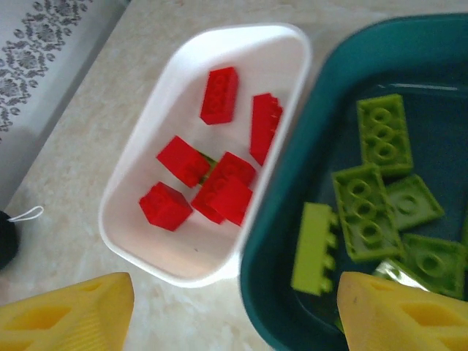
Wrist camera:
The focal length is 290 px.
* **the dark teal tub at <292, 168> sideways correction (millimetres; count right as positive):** 44
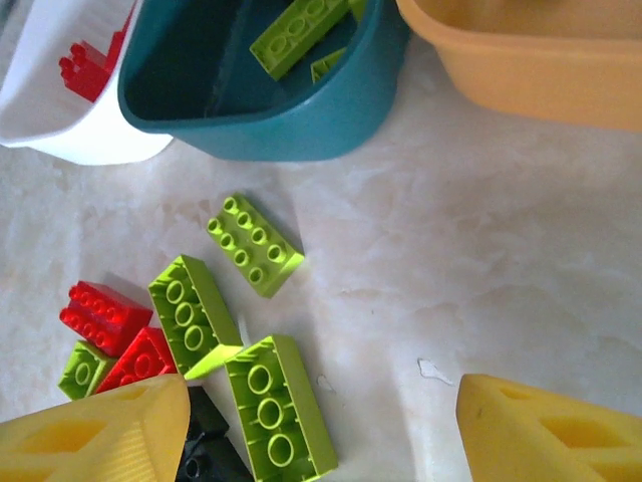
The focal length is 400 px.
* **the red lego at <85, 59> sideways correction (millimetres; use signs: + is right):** -188
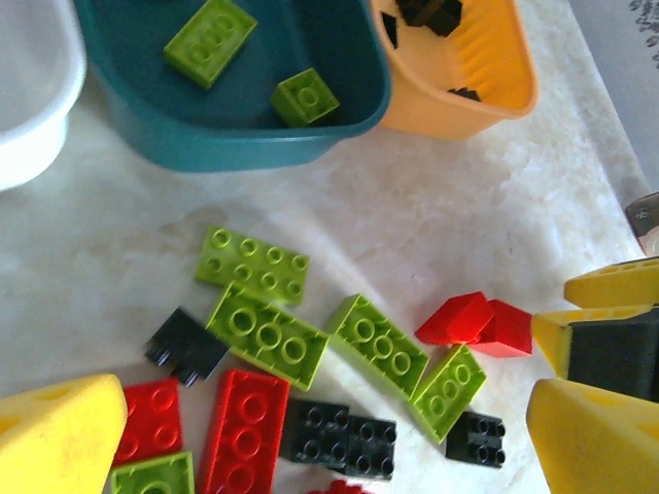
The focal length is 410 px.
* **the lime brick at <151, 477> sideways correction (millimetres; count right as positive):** -75
